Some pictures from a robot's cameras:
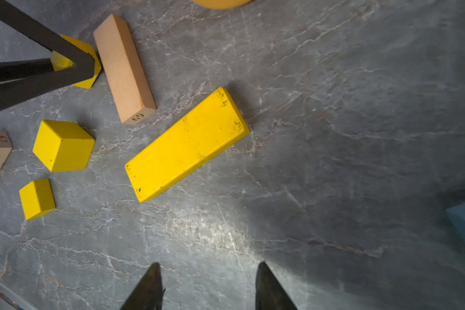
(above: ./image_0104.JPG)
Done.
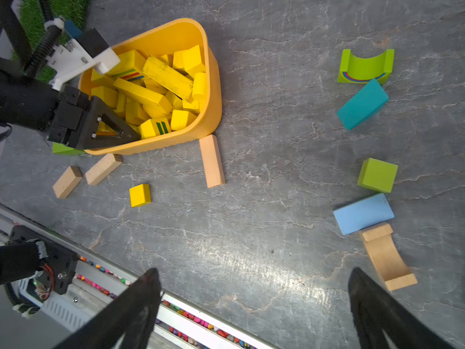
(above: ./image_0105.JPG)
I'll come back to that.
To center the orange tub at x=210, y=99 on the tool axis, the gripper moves 5.8 cm to the left and 4.9 cm up.
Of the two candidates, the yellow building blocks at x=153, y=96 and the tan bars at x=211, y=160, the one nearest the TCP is the tan bars.
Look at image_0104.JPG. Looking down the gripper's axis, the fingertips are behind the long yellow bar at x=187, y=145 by 6.1 cm.
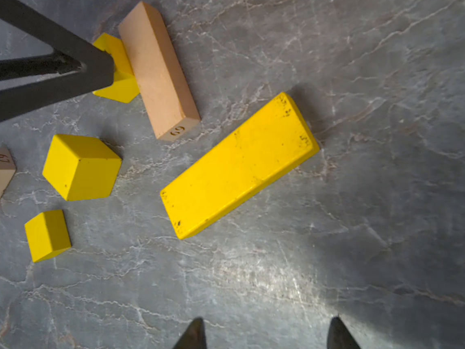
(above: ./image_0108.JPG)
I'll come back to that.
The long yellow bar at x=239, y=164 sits 7.2 cm from the gripper's fingertips.
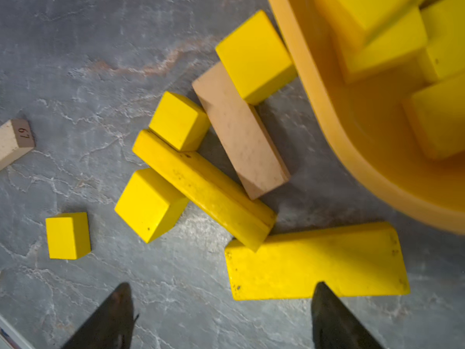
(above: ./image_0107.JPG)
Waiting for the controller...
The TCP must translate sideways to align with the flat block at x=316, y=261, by 5.0 cm to the right.
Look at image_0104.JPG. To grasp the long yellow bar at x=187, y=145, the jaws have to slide left.
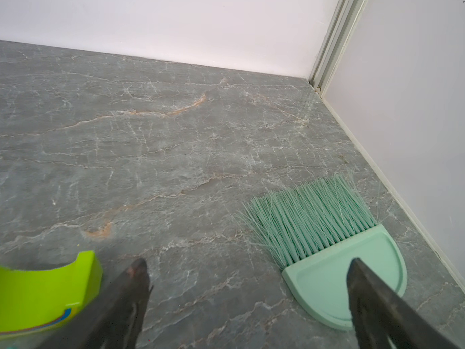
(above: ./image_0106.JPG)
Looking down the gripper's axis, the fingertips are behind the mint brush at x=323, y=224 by 9.7 cm.
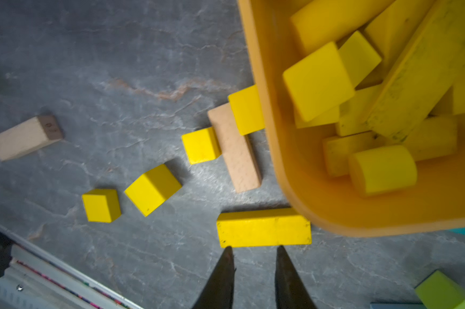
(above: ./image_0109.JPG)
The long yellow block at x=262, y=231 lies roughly 8.2 cm from the fingertips.
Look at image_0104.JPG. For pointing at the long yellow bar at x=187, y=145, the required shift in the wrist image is up.
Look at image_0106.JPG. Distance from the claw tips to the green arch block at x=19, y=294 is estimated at 13.4 cm.
